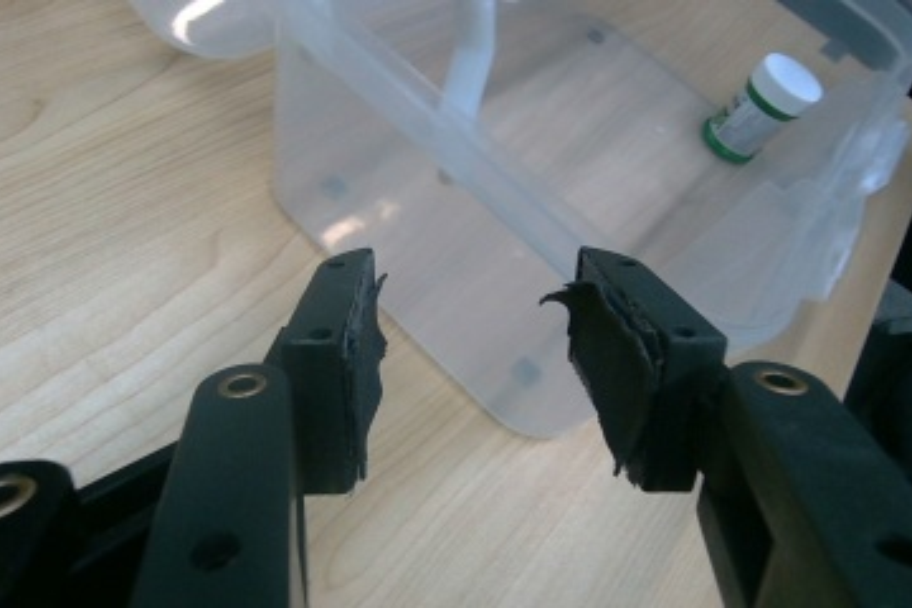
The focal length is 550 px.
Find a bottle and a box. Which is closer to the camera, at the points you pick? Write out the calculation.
Bottle: pixel (784, 89), depth ≈ 31.5 cm
Box: pixel (444, 130), depth ≈ 14.6 cm
Compare the depths: 14.6 < 31.5
Closer to the camera: box
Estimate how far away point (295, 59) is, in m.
0.18
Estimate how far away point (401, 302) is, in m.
0.22
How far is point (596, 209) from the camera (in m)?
0.30
